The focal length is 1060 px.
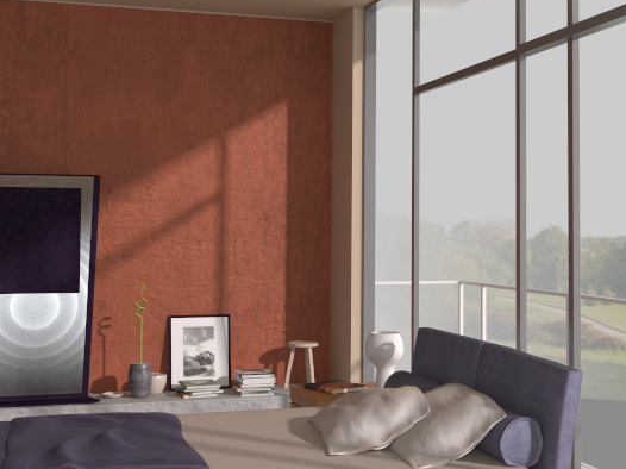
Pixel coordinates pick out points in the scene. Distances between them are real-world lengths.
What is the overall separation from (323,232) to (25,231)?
2.26m

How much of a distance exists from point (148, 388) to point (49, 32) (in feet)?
8.86

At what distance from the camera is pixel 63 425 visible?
4.87 metres

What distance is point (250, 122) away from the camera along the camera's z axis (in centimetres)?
831

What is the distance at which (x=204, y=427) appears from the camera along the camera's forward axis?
4919mm

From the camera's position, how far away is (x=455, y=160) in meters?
25.2

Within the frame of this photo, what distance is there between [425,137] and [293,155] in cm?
1743

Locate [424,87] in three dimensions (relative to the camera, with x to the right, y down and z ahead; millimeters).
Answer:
(721, -955, 6790)

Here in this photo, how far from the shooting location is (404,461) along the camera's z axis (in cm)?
414

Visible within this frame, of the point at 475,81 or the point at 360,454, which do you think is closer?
the point at 360,454

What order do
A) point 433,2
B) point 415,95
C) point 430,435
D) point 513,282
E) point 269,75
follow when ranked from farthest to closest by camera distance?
point 513,282 > point 269,75 > point 433,2 > point 415,95 > point 430,435

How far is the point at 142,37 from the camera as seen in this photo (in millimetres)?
8099

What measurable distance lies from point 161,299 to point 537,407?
4.49 meters

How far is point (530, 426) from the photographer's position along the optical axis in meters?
4.04

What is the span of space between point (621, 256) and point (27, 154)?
18043mm

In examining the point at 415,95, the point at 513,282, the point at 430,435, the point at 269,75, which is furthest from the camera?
the point at 513,282

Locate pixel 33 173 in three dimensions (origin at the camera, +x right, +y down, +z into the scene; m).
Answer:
(-2.02, -0.45, 7.92)

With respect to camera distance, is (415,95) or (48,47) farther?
(48,47)

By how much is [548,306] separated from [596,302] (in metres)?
1.14

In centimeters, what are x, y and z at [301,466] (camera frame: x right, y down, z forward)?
(-4, 88, 410)

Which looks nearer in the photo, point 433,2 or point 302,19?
point 433,2

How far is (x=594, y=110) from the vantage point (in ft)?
77.8

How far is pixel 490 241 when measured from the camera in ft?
81.4
